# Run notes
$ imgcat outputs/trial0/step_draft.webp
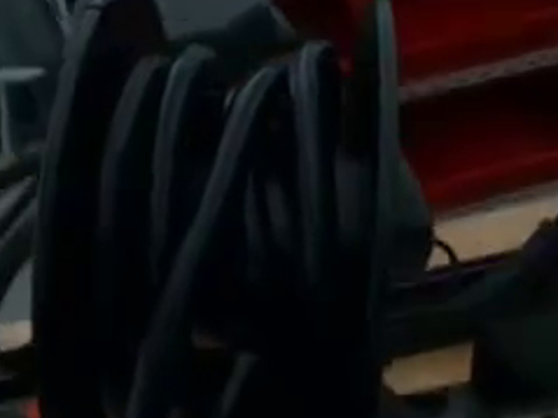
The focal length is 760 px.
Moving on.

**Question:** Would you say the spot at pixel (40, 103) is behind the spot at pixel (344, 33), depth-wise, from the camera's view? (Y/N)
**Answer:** Y.

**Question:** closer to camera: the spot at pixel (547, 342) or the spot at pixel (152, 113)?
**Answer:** The spot at pixel (152, 113).

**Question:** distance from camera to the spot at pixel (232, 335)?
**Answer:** 3.7 in.

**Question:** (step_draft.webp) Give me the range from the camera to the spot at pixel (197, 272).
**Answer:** 3.6 in.

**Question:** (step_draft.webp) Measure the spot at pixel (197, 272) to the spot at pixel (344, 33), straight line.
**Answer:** 68.1 in.

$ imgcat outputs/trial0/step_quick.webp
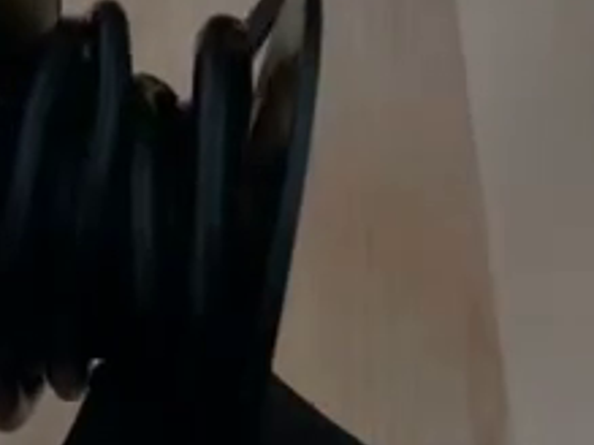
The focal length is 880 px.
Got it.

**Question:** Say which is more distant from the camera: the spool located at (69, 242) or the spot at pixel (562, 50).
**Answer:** The spot at pixel (562, 50).

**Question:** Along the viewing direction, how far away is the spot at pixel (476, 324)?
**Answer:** 8.2 in.

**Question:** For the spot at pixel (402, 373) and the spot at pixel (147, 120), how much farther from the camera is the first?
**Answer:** 3.9 in.

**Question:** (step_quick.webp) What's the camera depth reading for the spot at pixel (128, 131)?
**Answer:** 3.8 in.

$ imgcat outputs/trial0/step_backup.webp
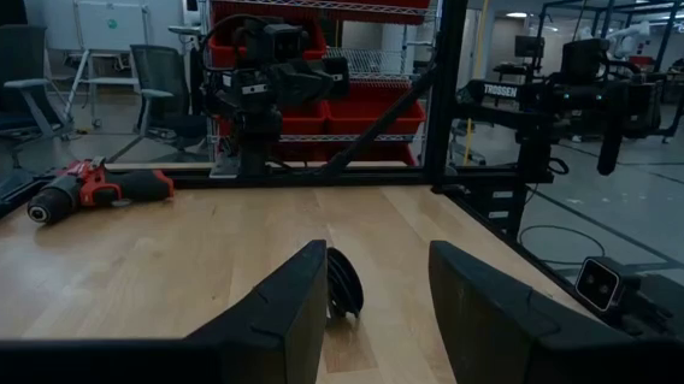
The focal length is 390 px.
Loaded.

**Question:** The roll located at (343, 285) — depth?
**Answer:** 14.6 in.

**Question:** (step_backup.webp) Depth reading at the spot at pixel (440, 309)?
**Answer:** 3.8 in.

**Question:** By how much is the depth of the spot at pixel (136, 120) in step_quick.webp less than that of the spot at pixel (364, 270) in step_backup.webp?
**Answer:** 14.7 in.

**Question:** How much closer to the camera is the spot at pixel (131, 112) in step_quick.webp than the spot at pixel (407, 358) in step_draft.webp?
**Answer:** 14.9 in.

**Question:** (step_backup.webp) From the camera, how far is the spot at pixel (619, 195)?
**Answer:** 123.6 in.

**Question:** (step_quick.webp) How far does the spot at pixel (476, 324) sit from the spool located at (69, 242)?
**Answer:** 5.4 in.

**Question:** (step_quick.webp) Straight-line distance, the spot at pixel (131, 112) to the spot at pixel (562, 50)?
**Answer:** 8.0 in.

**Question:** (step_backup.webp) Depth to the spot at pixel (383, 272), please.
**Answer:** 18.4 in.

